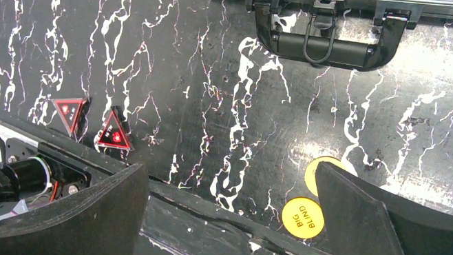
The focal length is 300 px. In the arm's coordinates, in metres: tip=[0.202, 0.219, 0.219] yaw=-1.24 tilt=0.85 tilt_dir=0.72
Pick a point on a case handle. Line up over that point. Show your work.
Case handle: pixel (361, 56)
Spot straight below the gripper: (305, 128)
Error right in the picture ≈ 0.057 m
Error up in the picture ≈ 0.073 m
Picture right, in the arm's axes = (cos(yaw), sin(yaw)) = (cos(-1.24), sin(-1.24)) = (0.325, -0.946)
Picture up, in the arm's axes = (-sin(yaw), cos(yaw)) = (0.946, 0.325)
Move = error right × picture right + error up × picture up = 0.057 × (0.325, -0.946) + 0.073 × (0.946, 0.325) = (0.088, -0.030) m
Target = tip + move = (0.202, 0.219) + (0.088, -0.030) = (0.290, 0.189) m
Distance to move = √(0.088² + (-0.030)²) = 0.093 m
Already lined up (within 0.02 m)? 0.093 ≥ 0.02, so no
